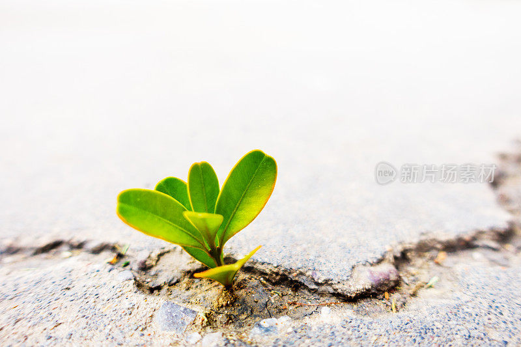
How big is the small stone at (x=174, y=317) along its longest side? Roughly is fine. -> 11 mm.
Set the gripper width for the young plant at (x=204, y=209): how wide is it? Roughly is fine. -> 39 mm.
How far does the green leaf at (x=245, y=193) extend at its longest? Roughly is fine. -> 28 mm.
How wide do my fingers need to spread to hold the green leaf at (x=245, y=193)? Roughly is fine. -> 12 mm.
